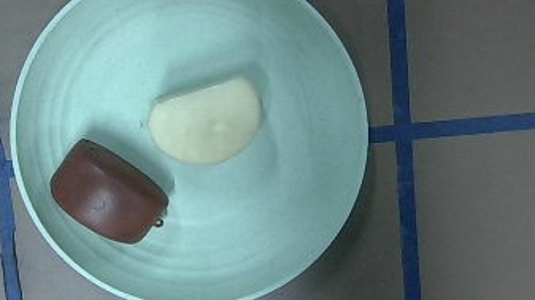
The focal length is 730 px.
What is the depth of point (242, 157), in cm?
43.6
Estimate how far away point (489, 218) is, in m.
0.446
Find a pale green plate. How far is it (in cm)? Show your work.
Position in the image: (177, 24)
Edge pixels: (11, 134), (367, 134)
Apparent size = 367 - 11 = 356 px
True size ≈ 20.0 cm
Distance from the camera = focal length · true size / apparent size = 730 · 20.0 / 356 = 41.0 cm
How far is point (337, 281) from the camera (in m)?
0.450
